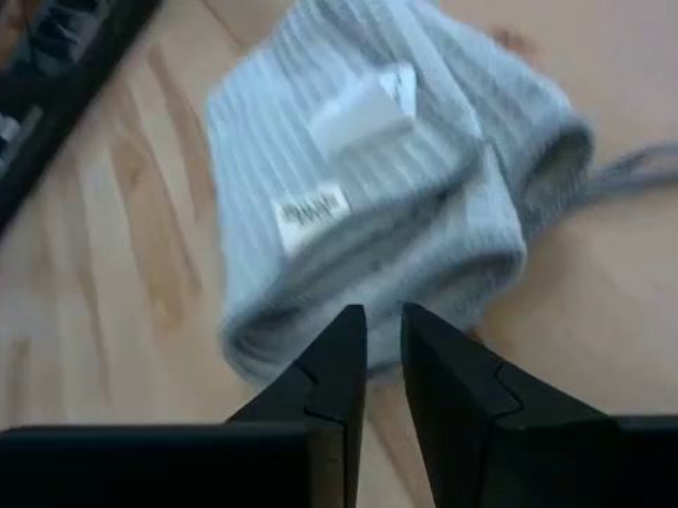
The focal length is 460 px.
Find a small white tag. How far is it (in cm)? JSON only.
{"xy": [310, 212], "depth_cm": 14.9}
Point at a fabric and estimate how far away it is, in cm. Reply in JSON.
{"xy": [459, 185], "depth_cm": 12.9}
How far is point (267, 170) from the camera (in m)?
0.183
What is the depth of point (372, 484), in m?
0.143
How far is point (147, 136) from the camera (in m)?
0.344
